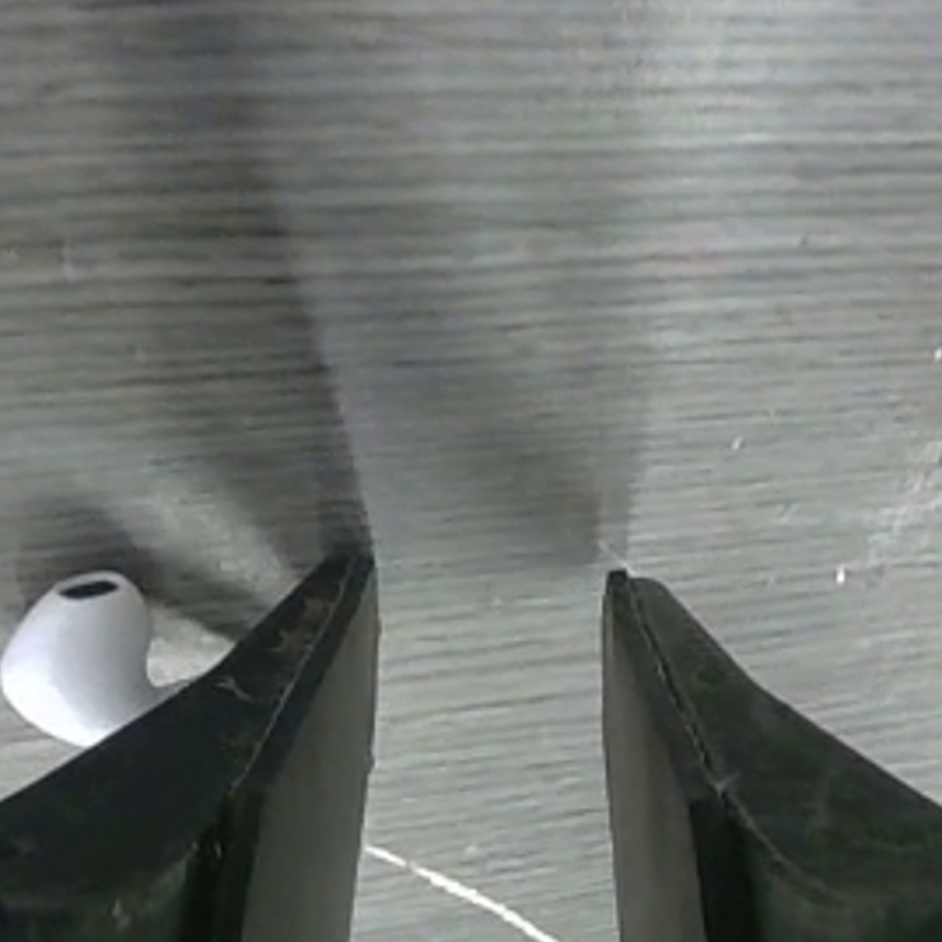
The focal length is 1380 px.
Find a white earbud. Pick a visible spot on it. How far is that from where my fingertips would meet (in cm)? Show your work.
Where the fingertips would meet: at (480, 590), depth ≈ 14.9 cm
White earbud: at (75, 656), depth ≈ 13.3 cm
Forward = object depth − fingertip depth = 13.3 − 14.9 = -1.6 cm
Right of the fingertips ≈ -3.9 cm
Down from the fingertips ≈ 0.5 cm
Total distance = √(forward² + right² + down²) = √((-1.6)² + (-3.9)² + 0.5²) = 4.2 cm
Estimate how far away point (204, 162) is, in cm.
11.1
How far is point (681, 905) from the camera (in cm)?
8.5
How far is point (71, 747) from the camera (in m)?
0.157
